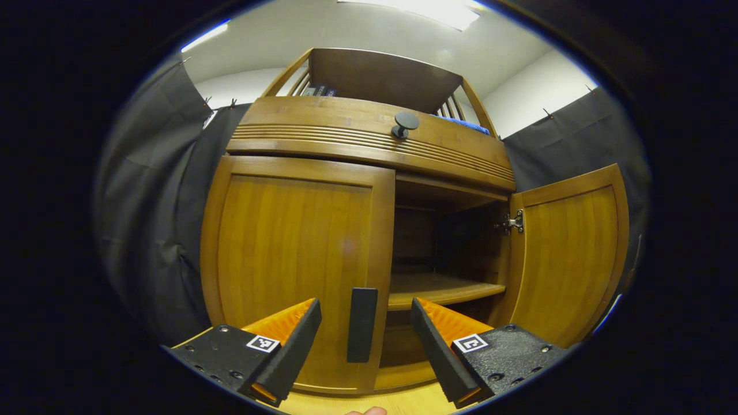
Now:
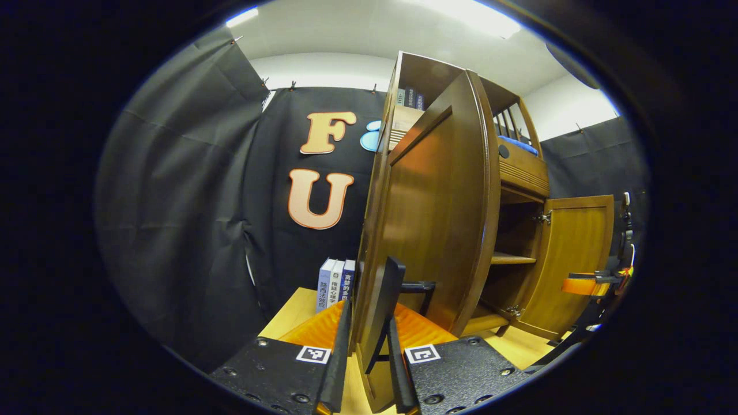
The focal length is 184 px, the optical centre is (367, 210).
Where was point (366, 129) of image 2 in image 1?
hidden
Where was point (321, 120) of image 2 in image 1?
hidden
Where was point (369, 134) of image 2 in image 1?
hidden
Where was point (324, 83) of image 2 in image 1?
hidden
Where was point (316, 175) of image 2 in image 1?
hidden
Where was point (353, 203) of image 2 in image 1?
hidden
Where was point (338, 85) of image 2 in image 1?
hidden
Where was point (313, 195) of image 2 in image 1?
hidden
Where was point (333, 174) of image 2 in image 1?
hidden
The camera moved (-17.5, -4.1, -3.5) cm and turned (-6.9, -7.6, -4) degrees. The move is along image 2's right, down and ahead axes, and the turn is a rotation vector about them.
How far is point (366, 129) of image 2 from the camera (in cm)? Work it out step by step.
Same point in image 1: hidden, so can't triangulate
Estimated depth ≈ 90.1 cm
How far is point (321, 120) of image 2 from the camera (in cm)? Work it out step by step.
Same point in image 1: hidden, so can't triangulate
Estimated depth ≈ 89.7 cm
